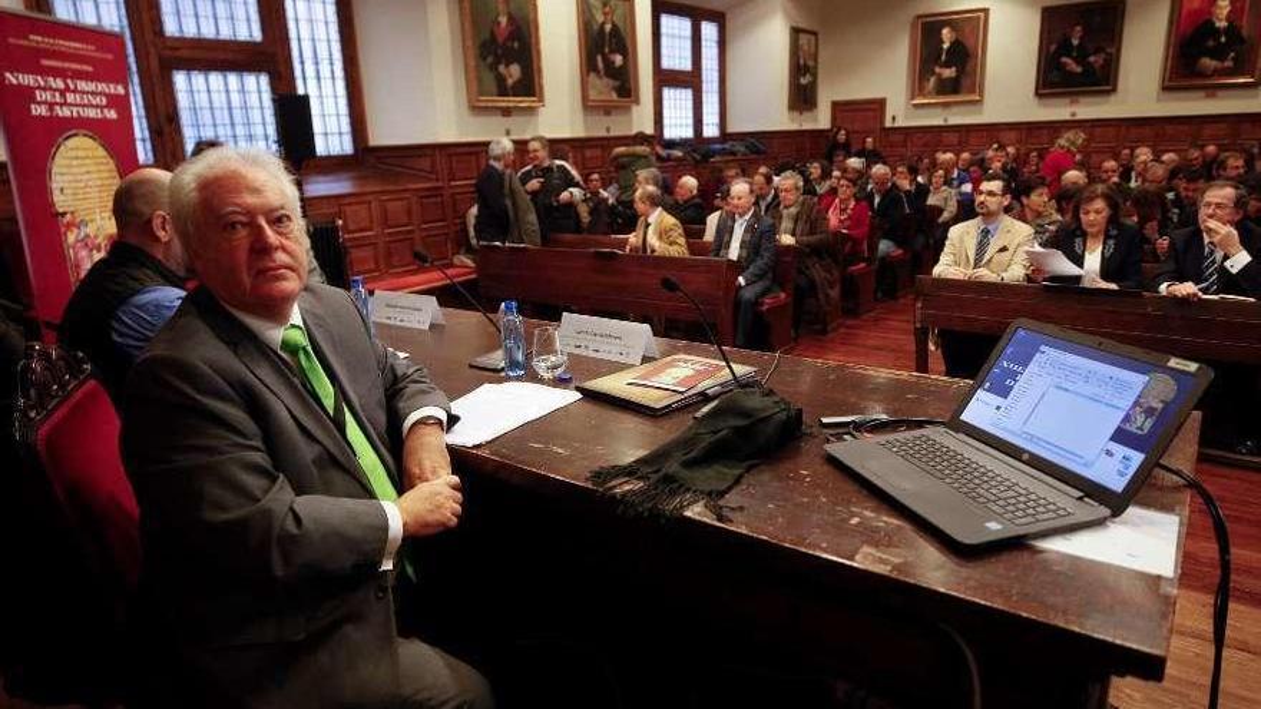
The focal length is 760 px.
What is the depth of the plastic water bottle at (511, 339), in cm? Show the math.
Edge pixels: (508, 299), (517, 378)
Actual span across the view ≈ 21.1 cm
Apparent span = √((517 − 508)² + (378 − 299)²) = 80 px
Depth = focal length × actual span ÷ apparent span = 760 × 21.1 ÷ 80 = 200.5 cm
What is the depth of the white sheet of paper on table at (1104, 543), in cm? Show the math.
Edge pixels: (1032, 540), (1176, 574)
Actual span across the view ≈ 21.0 cm
Apparent span = √((1176 − 1032)² + (574 − 540)²) = 148 px
Depth = focal length × actual span ÷ apparent span = 760 × 21.0 ÷ 148 = 107.8 cm
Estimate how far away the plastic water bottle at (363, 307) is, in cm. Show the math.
Edge pixels: (351, 277), (375, 331)
Actual span across the view ≈ 19.9 cm
Apparent span = √((375 − 351)² + (331 − 277)²) = 59 px
Depth = focal length × actual span ÷ apparent span = 760 × 19.9 ÷ 59 = 256.3 cm
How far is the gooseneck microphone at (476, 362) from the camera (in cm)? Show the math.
Edge pixels: (425, 252), (486, 370)
Actual span across the view ≈ 37.1 cm
Apparent span = √((486 − 425)² + (370 − 252)²) = 133 px
Depth = focal length × actual span ÷ apparent span = 760 × 37.1 ÷ 133 = 212.0 cm
